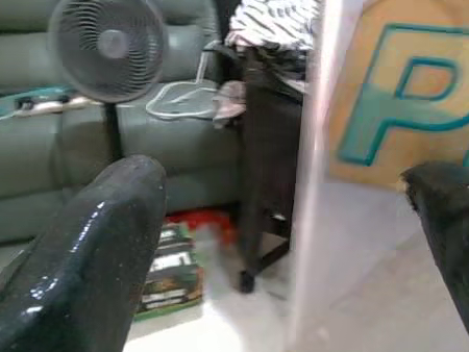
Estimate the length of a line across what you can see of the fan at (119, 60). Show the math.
Actual size ≈ 23.0 cm
Edges: (74, 87), (166, 33)
Apparent size = √((166 - 74)² + (87 - 33)²) = 107 px
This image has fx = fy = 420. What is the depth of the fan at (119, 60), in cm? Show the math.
Depth = focal length · actual size / apparent size = 420 · 23.0 / 107 = 90.3 cm
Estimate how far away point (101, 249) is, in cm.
6.6
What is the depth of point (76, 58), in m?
0.89
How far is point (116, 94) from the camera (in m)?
0.93
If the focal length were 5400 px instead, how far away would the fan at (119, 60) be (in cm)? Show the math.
Depth = focal length · actual size / apparent size = 5400 · 23.0 / 107 = 1160.7 cm
